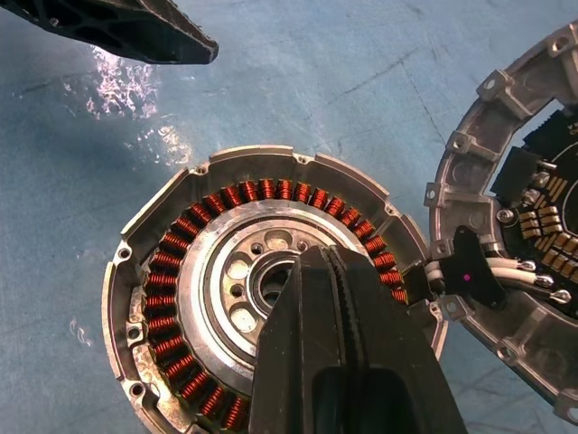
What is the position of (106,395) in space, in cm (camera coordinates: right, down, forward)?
(-5.6, 5.5, 11.0)

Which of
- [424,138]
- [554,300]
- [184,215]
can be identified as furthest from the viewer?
[424,138]

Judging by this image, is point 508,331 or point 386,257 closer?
point 508,331

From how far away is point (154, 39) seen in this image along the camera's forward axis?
0.400ft

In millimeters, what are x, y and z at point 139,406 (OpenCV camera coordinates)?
(-36, 45, 85)

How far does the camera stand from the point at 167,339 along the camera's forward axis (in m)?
0.100

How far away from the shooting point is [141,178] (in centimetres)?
14.5

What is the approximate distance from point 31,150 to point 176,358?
0.108 metres

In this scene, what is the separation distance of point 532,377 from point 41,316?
145mm

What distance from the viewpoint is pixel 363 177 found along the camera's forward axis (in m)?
0.125

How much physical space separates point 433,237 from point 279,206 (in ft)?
0.169

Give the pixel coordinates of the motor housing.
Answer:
(272,302)

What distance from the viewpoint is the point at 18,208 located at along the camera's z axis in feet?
0.426

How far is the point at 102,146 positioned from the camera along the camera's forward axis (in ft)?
0.487

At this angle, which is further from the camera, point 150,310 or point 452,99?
point 452,99

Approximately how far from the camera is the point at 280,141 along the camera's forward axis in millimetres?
167

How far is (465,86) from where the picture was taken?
20.9 centimetres

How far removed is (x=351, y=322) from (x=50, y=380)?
0.327 feet
